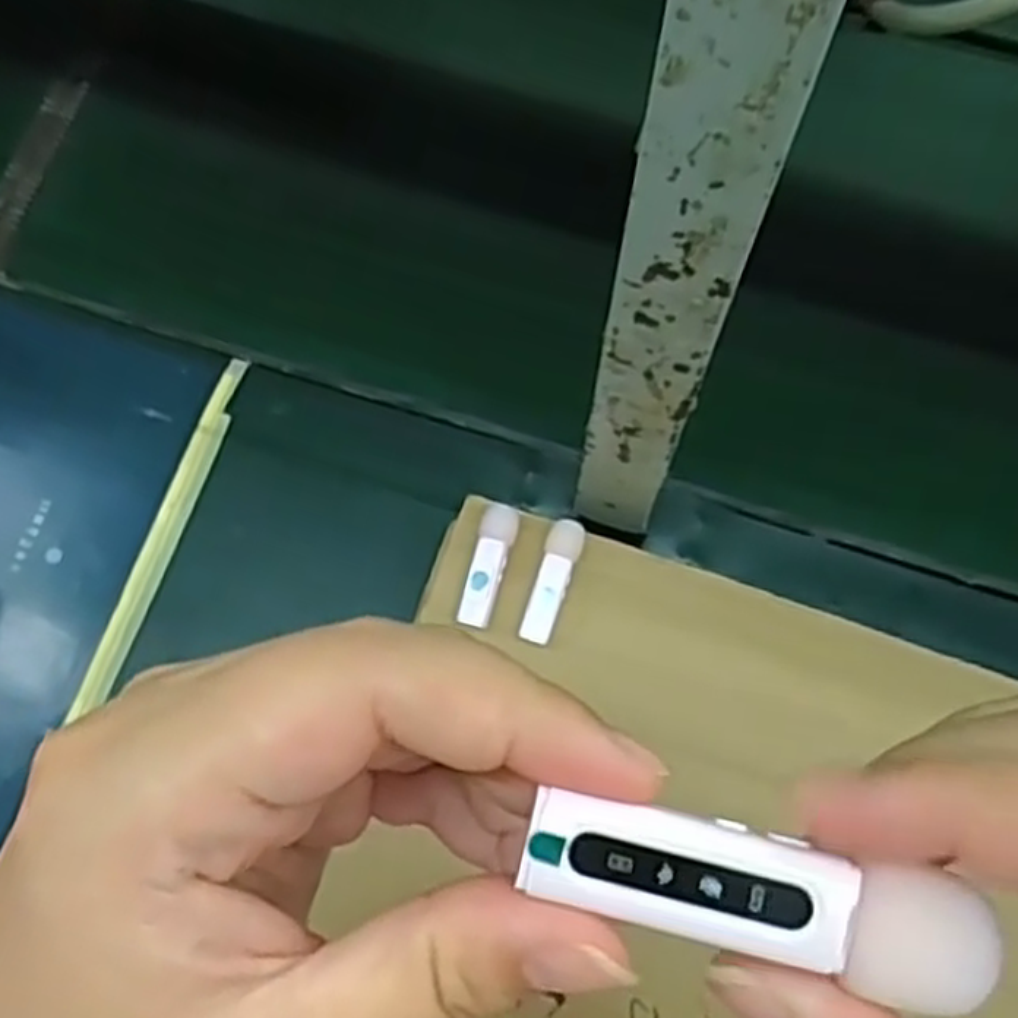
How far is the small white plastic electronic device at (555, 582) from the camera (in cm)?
54.7
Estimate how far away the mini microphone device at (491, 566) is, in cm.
55.1
